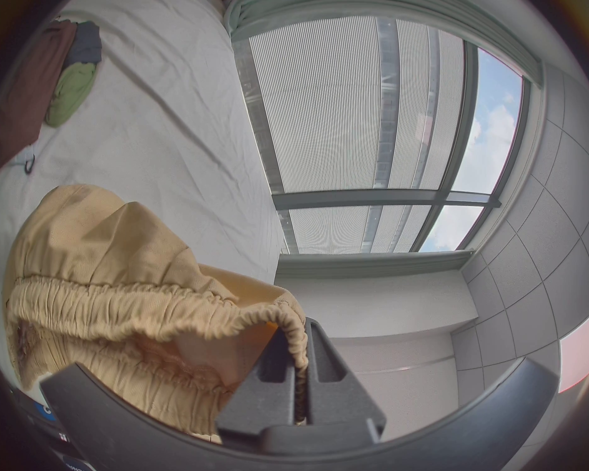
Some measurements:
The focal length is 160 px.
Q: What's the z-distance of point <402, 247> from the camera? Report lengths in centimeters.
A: 181.7
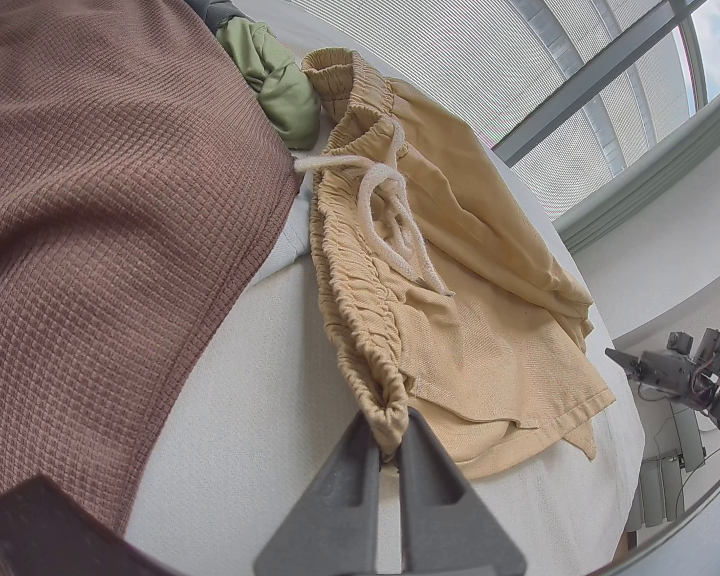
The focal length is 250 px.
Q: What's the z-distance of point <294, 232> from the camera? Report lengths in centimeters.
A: 11.3
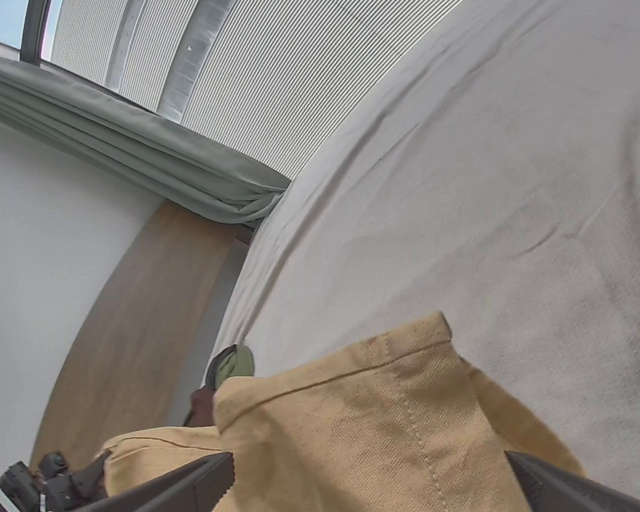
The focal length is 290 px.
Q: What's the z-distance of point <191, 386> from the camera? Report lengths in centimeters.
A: 94.1
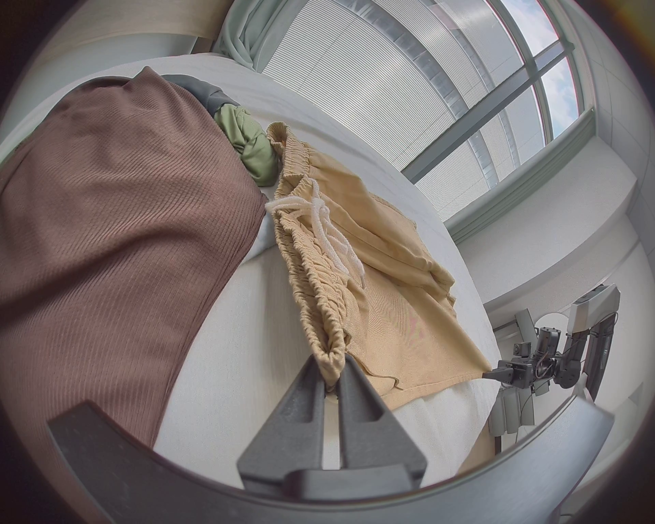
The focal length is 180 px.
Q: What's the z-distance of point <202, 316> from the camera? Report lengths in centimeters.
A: 9.2
